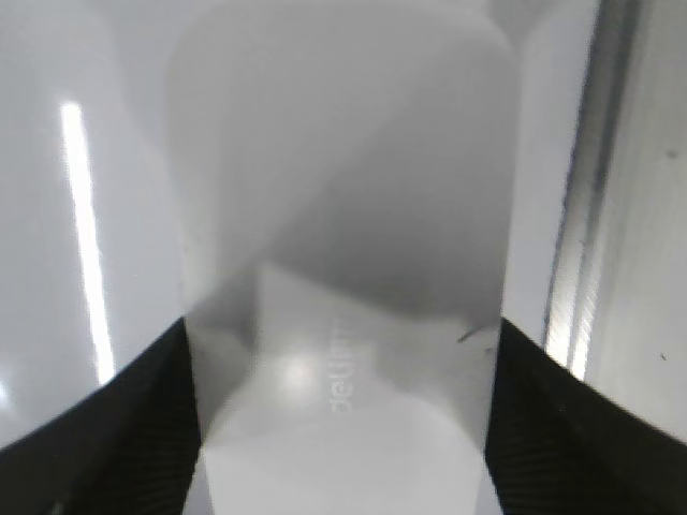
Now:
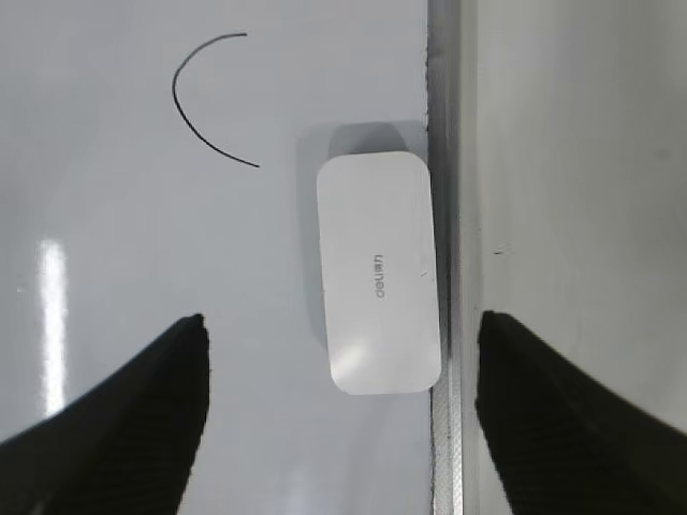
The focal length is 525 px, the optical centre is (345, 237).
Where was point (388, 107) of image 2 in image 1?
out of view
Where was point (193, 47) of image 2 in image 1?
out of view
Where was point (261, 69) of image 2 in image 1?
out of view
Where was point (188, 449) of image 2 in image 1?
on the gripper
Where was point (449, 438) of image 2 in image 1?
hidden
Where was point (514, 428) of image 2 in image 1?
on the gripper
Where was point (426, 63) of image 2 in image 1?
out of view
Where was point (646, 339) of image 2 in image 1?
out of view
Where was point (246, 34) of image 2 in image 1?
out of view
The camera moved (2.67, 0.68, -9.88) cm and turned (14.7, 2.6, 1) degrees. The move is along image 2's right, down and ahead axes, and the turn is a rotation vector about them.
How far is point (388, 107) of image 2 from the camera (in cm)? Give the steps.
Same point in image 1: out of view, so can't triangulate
Depth by eye ≈ 29.3 cm
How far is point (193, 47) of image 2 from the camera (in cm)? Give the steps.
Same point in image 1: out of view, so can't triangulate
Depth by eye ≈ 29.5 cm
